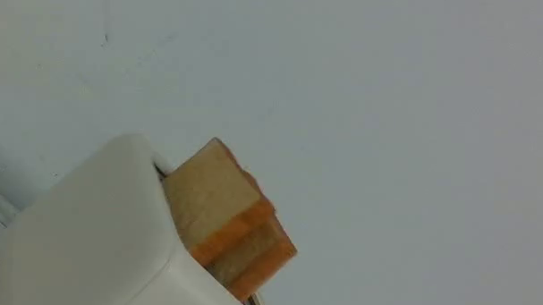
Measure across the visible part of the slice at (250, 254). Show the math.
Actual size ≈ 3.1 cm
Edges: (240, 241), (269, 278)
Size in the image = √((269 - 240)² + (278 - 241)²) = 47 px
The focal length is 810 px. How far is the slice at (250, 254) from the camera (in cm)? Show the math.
Depth = focal length · actual size / size in the image = 810 · 3.1 / 47 = 53.4 cm
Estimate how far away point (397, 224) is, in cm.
88.5
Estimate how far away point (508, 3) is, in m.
0.787
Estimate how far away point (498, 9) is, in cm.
78.9
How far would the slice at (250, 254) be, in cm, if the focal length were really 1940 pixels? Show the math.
Depth = focal length · actual size / size in the image = 1940 · 3.1 / 47 = 128.0 cm
